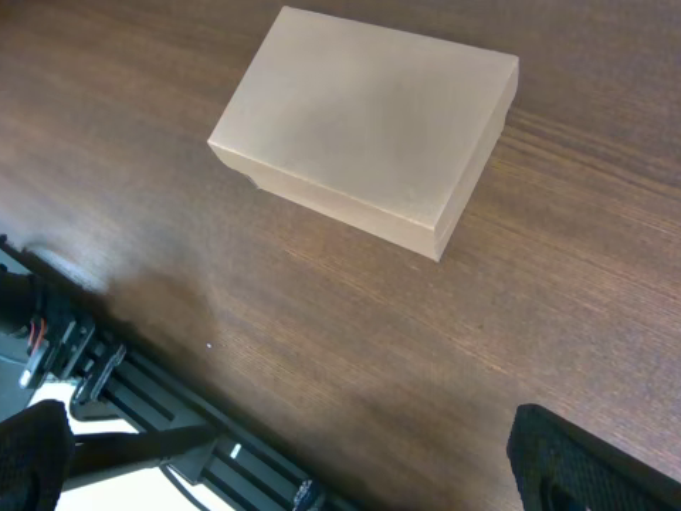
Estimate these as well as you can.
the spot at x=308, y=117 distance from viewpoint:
35 centimeters.
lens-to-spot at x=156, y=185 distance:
49 centimeters.
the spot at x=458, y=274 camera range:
40 centimeters.
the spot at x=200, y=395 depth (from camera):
41 centimeters.
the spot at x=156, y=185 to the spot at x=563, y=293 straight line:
41 centimeters.
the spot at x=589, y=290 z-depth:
37 centimeters.
